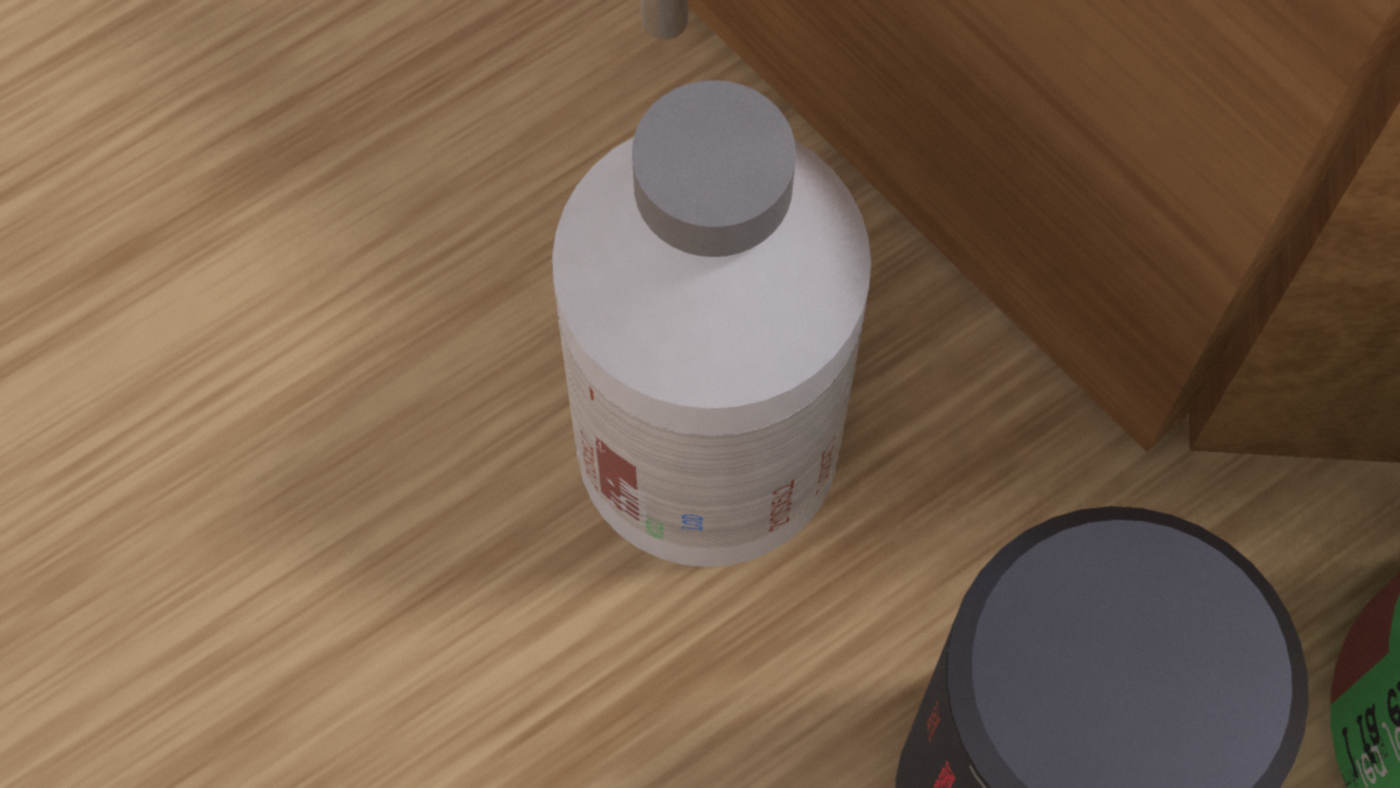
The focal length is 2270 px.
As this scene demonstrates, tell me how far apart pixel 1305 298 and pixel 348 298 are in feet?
0.78

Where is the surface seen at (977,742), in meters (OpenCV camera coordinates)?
(0.050, 0.063, 0.408)

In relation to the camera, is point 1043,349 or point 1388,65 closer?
point 1388,65

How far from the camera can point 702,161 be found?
41.4 cm

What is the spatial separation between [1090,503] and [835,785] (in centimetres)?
9.4

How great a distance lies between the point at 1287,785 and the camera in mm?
526

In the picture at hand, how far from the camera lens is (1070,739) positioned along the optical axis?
40.6 centimetres

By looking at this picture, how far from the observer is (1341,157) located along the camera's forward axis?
42.8 cm

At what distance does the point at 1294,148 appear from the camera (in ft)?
1.34

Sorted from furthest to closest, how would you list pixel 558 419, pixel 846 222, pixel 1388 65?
pixel 558 419 > pixel 846 222 > pixel 1388 65

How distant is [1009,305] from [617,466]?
4.67 inches

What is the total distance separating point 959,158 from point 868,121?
0.117 feet

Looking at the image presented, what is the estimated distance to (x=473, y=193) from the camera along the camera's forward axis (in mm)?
581

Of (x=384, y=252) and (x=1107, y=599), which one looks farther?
(x=384, y=252)

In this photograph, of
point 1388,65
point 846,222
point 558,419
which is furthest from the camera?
point 558,419

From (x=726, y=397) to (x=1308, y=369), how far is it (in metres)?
0.14

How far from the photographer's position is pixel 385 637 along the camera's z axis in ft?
1.77

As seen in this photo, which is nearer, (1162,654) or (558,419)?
(1162,654)

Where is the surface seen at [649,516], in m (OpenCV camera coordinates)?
(-0.012, 0.028, 0.519)

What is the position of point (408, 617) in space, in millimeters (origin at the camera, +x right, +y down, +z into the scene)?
(-69, 53, 540)

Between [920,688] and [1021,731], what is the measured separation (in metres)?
0.13

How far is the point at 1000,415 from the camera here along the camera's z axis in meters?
0.56

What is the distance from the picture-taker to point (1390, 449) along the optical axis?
1.796 feet
